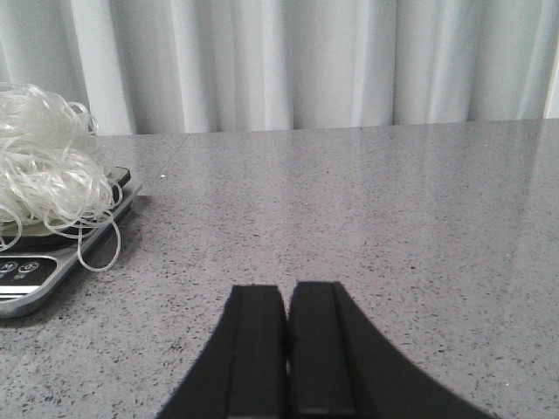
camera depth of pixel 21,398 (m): 0.215
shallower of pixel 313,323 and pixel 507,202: pixel 313,323
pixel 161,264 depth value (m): 0.327
